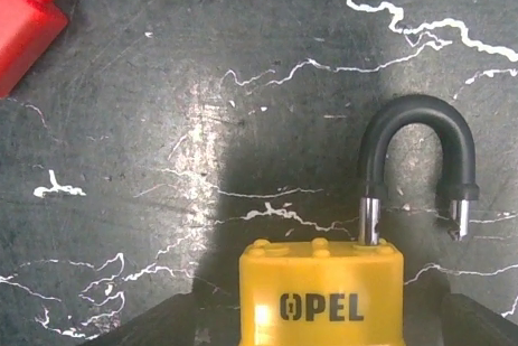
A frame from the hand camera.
To carry something from the padlock at [321, 345] over to the shackle at [413, 108], which direction in the camera image does the arm travel, right or left?
(A) left
(B) right
(B)
If a robot correctly reported which side of the padlock at [321, 345] the shackle at [413, 108] is on, what did it report, left or right?
(A) right
(B) left
(A)
Turn the image upside down: which of the padlock at [321, 345] or the shackle at [413, 108] would now appear higher?
(A) the shackle
(B) the padlock
(B)
